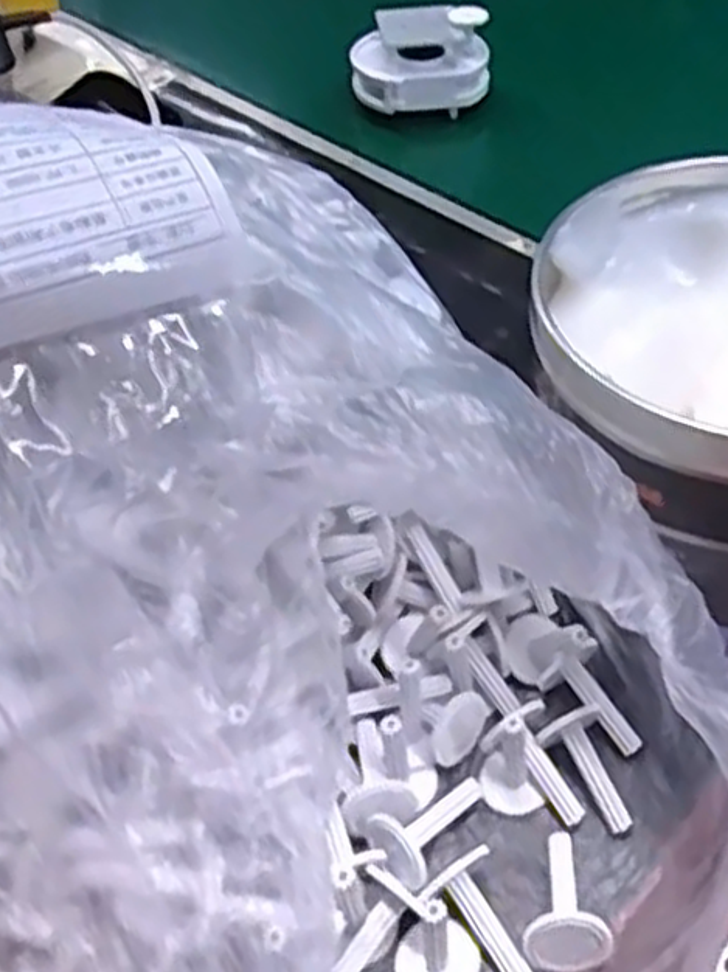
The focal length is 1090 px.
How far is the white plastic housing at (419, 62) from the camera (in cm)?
55.8
